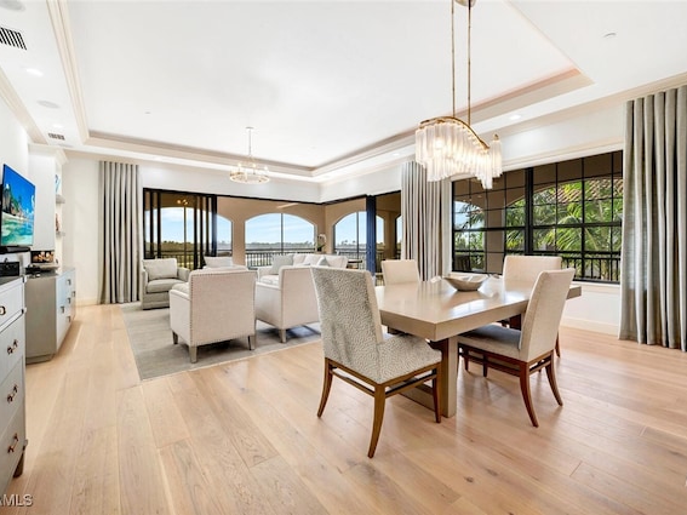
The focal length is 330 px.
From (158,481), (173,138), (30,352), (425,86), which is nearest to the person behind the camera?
(158,481)

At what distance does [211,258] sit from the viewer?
642 centimetres

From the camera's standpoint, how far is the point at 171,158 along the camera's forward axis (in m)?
5.79

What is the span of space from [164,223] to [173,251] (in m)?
0.60

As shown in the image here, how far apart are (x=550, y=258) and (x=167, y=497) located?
346cm

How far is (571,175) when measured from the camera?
4279 millimetres

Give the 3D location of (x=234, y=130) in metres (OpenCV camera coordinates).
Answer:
(-1.64, -1.90, 4.90)

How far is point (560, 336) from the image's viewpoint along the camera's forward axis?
151 inches

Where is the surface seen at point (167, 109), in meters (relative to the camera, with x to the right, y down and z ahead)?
(-2.23, -1.87, 4.14)

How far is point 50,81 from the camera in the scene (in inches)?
116

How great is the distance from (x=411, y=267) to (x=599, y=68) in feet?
7.86

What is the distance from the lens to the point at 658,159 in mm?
3400

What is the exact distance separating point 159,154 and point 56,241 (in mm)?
2079

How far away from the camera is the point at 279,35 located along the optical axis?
2.68 metres

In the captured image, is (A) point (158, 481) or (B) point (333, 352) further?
(B) point (333, 352)

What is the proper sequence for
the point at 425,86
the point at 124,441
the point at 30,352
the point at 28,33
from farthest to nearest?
the point at 425,86 → the point at 30,352 → the point at 28,33 → the point at 124,441

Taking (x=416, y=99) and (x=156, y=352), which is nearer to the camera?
(x=156, y=352)

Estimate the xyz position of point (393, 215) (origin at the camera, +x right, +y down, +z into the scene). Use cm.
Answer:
(117, -101, 789)

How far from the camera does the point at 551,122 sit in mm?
4230

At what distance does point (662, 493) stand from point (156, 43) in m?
4.34

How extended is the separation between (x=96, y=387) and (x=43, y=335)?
1050mm

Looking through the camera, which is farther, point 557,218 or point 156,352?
point 557,218

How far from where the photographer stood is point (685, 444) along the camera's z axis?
5.98ft
